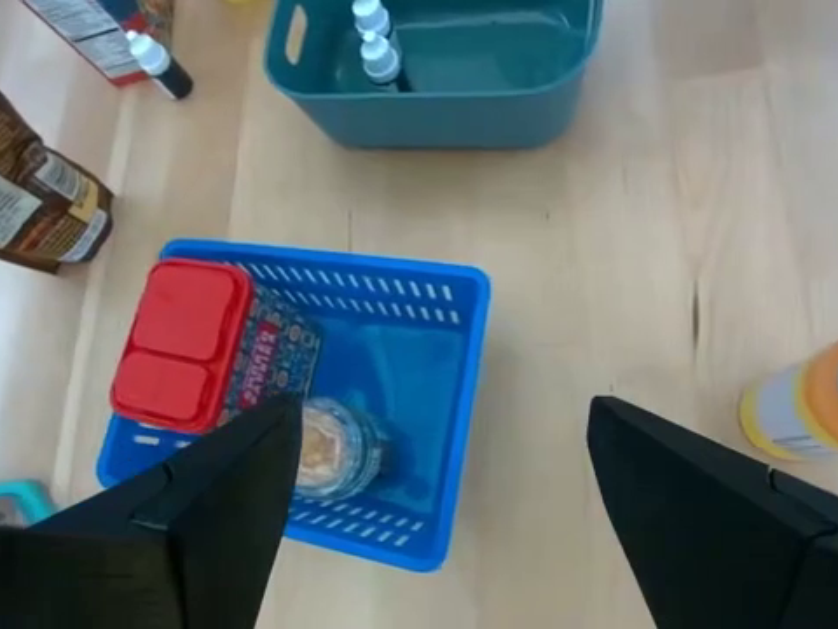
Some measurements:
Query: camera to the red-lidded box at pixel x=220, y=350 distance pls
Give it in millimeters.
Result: roughly 210 mm
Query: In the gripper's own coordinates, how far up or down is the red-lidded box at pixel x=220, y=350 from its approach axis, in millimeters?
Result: down by 27 mm
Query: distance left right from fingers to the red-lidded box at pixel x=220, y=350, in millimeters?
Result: left by 74 mm
